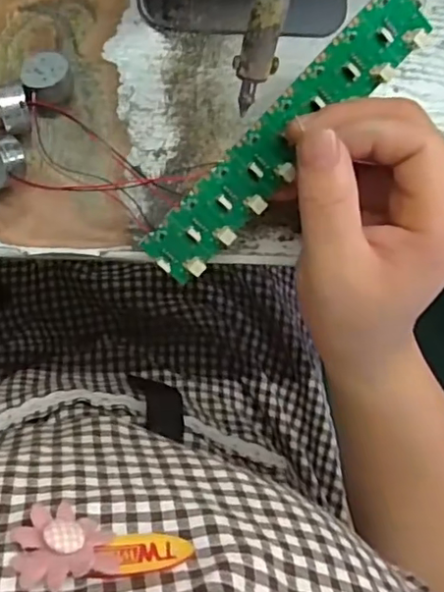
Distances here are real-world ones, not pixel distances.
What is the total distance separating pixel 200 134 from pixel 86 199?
67mm

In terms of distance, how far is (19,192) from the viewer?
0.263 m

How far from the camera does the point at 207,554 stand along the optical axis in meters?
0.220

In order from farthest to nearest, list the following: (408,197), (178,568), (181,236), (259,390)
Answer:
(259,390)
(181,236)
(408,197)
(178,568)

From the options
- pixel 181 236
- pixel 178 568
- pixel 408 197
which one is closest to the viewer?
pixel 178 568

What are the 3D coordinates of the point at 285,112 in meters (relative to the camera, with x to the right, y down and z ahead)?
(0.026, -0.081, 0.249)

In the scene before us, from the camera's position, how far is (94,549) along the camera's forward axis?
21.1 cm

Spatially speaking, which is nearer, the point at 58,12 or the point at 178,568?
the point at 178,568

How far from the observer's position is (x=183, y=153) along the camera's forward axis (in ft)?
0.930

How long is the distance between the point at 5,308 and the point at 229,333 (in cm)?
20.0

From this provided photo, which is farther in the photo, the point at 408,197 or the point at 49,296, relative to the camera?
the point at 49,296

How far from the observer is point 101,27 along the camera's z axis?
0.886ft

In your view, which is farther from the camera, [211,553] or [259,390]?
[259,390]

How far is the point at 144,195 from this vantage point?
11.05 inches

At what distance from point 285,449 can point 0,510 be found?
0.300 metres

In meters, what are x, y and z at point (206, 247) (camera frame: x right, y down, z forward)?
(-0.008, -0.023, 0.261)

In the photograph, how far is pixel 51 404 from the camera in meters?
0.377

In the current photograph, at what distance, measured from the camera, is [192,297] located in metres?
0.531

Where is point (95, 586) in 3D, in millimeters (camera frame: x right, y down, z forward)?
(-45, 99, 203)

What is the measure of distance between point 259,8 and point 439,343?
115.8 cm

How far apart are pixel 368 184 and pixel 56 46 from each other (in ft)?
0.541

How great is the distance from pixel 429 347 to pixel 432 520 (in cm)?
100.6

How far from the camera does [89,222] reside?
276 millimetres
